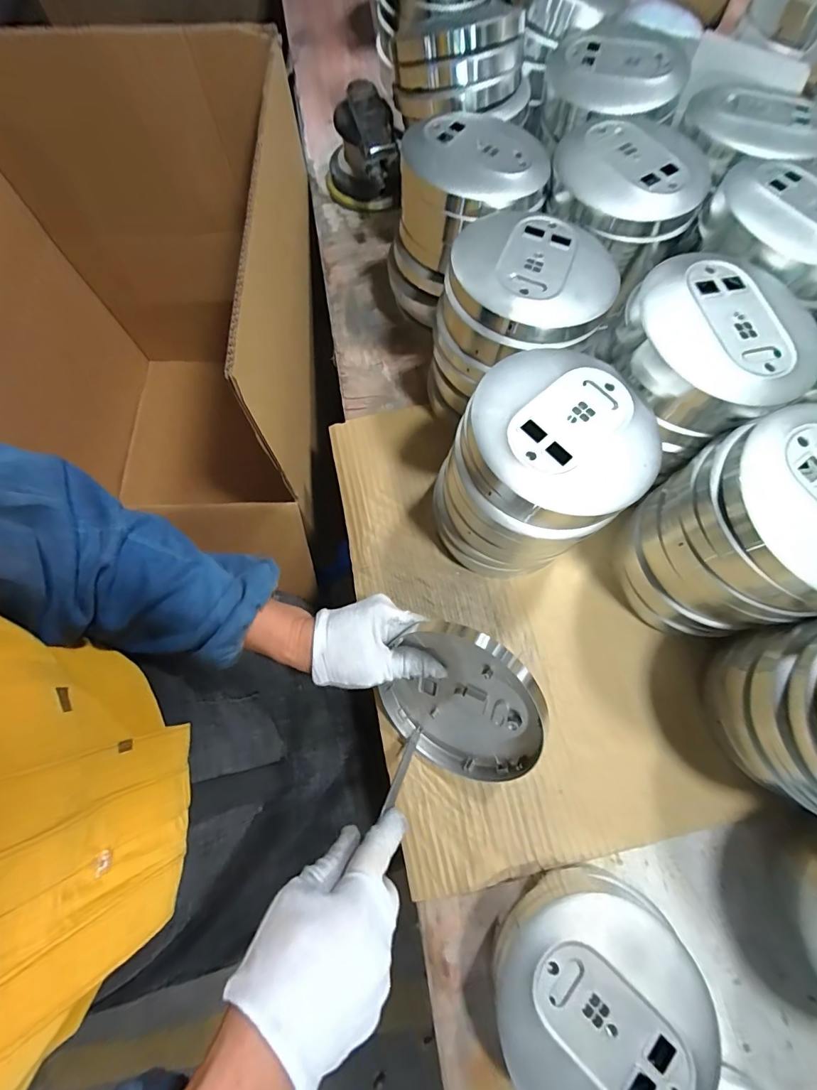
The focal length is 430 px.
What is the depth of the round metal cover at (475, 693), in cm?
34.2
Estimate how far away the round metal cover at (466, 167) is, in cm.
39.5
